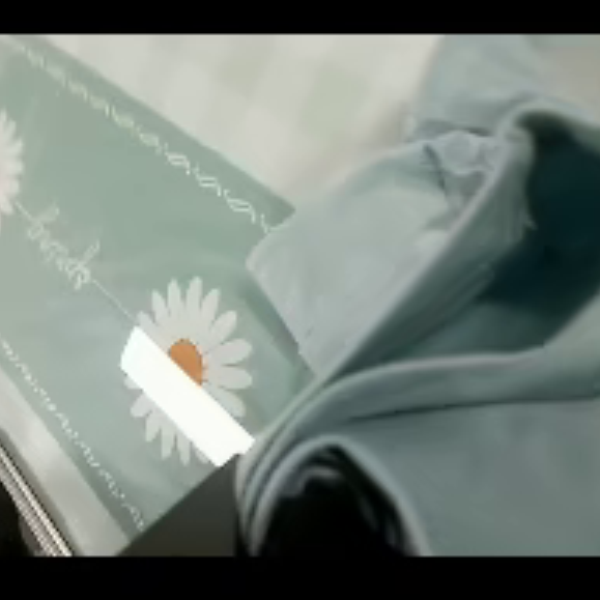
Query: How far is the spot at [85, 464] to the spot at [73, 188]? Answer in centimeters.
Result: about 21.9cm
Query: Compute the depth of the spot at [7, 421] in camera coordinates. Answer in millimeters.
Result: about 610mm
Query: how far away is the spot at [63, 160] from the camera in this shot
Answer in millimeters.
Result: about 573mm
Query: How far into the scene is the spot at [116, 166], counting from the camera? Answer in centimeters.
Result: about 52.7cm
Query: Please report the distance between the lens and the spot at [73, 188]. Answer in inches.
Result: about 22.1in
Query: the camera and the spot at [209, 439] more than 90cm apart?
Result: nope
